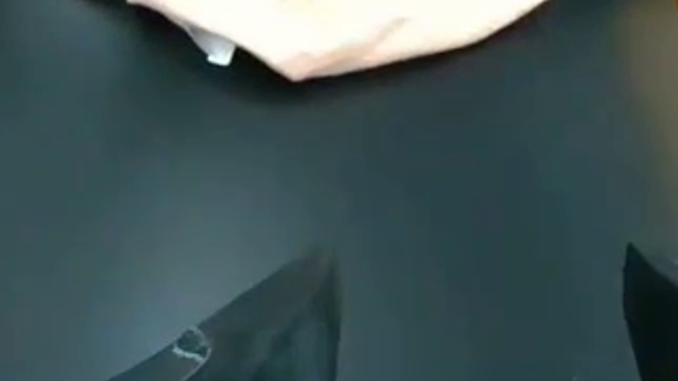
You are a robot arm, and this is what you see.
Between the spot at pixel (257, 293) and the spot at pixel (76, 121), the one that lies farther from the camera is the spot at pixel (76, 121).
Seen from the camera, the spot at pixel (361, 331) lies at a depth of 279 mm.
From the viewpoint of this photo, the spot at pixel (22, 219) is 292 mm away.
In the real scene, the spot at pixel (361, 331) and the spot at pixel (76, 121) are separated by 154 mm, point to point.
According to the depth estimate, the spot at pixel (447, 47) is 337 mm from the camera.
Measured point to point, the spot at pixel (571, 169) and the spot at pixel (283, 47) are 147 mm apart.
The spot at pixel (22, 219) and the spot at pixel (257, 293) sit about 234 mm from each other.
